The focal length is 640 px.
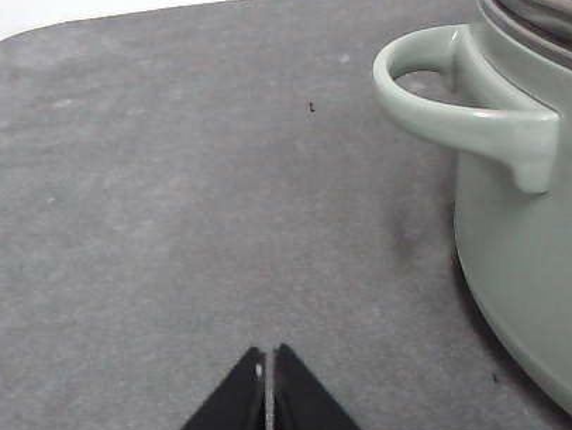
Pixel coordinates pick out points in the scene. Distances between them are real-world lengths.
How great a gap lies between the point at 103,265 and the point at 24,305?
0.147ft

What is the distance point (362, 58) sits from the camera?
0.54 m

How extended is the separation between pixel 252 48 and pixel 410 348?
0.39 meters

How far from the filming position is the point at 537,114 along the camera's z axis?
0.17 m

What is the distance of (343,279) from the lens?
31.6cm

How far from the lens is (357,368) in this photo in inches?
10.63

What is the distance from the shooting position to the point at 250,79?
535 millimetres

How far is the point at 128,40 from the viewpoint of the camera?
2.196ft

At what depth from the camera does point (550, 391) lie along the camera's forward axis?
223mm

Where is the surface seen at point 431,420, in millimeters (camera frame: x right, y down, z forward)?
(55, 78, 245)

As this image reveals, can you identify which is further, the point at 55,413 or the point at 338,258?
the point at 338,258

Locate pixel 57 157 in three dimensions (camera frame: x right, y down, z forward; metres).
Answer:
(-0.169, -0.043, 0.470)

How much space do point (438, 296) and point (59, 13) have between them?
1.975ft

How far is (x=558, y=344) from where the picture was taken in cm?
19.6

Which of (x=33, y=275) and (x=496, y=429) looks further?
(x=33, y=275)

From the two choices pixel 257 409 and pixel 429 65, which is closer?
pixel 257 409

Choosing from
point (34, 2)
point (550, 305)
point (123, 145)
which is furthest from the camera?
point (34, 2)

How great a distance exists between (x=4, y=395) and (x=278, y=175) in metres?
0.20

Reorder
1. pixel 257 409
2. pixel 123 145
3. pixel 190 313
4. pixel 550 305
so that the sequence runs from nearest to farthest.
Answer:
pixel 257 409 → pixel 550 305 → pixel 190 313 → pixel 123 145

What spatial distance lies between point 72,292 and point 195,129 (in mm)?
178

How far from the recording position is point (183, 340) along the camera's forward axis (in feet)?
0.98

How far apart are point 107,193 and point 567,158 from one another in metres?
0.31

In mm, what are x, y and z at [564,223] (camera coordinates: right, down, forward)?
(76, 2, 176)
